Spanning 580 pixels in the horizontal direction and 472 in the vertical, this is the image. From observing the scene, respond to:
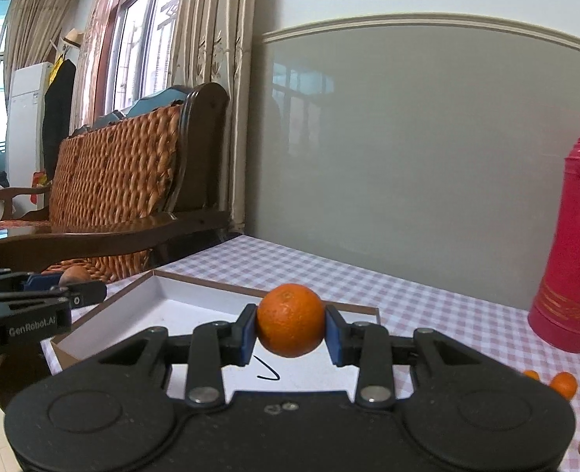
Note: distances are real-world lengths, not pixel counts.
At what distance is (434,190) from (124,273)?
0.792 meters

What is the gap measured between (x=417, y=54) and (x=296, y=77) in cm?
29.5

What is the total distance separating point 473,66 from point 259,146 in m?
0.549

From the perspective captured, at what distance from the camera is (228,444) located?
0.042 m

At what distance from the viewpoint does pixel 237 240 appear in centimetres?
71.1

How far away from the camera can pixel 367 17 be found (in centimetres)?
49.3

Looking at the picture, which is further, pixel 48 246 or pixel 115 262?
pixel 115 262

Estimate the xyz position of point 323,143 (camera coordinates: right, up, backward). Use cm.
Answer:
(7.4, 20.8, -63.0)

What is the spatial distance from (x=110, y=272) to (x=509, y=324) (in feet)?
3.343

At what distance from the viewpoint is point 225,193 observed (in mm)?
752

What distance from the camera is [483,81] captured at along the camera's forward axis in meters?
0.401

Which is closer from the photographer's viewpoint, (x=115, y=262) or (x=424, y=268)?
(x=424, y=268)

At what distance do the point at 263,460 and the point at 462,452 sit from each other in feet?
0.115

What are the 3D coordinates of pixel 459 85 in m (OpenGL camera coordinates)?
(0.322, 0.289, -0.433)

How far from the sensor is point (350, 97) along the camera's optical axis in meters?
0.569

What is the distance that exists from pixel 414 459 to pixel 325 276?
0.503 meters

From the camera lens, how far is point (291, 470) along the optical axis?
0.118ft

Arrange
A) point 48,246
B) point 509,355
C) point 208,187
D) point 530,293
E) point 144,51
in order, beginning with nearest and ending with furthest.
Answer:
point 509,355
point 48,246
point 530,293
point 208,187
point 144,51

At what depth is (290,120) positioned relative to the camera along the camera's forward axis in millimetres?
666

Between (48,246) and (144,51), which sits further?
(144,51)

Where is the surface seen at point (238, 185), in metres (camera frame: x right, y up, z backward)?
(-0.132, 0.130, -0.739)

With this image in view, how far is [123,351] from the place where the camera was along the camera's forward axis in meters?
0.073

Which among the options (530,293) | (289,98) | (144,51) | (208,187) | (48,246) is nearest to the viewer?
(48,246)
